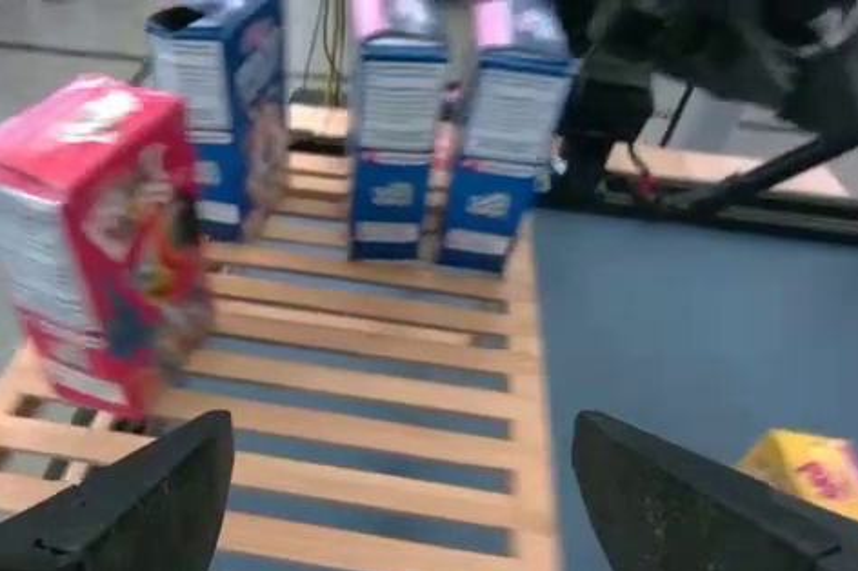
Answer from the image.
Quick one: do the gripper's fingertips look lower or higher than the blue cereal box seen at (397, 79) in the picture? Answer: lower
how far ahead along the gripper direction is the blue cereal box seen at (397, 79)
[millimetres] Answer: ~190 mm
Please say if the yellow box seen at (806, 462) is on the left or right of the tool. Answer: right
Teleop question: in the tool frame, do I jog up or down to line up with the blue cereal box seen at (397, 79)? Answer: up
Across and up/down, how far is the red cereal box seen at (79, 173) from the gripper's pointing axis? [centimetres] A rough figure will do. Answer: left 10 cm / up 4 cm
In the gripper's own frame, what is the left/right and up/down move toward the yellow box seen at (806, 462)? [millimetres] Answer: right 235 mm / down 118 mm
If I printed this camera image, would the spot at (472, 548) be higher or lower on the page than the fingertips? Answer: lower
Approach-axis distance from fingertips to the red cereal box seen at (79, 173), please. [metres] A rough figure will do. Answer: ~0.09 m
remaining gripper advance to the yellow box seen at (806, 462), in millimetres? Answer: ~177 mm
